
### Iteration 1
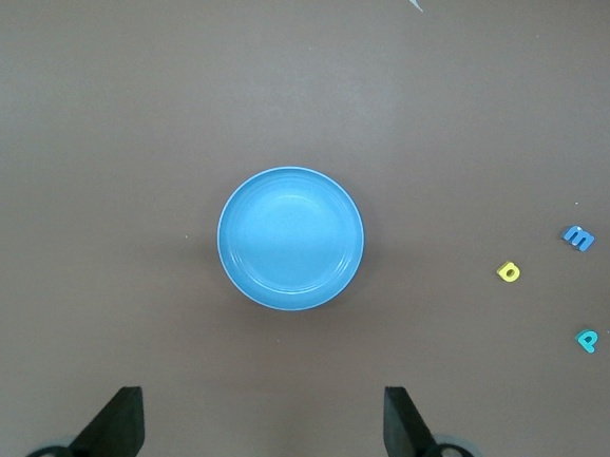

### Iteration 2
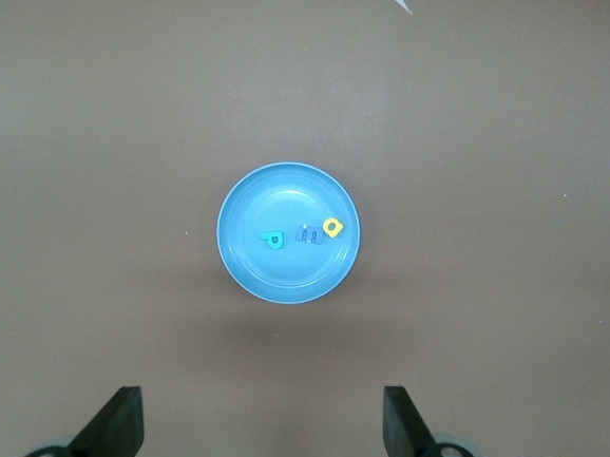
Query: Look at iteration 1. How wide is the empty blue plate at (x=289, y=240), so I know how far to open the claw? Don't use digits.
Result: twenty centimetres
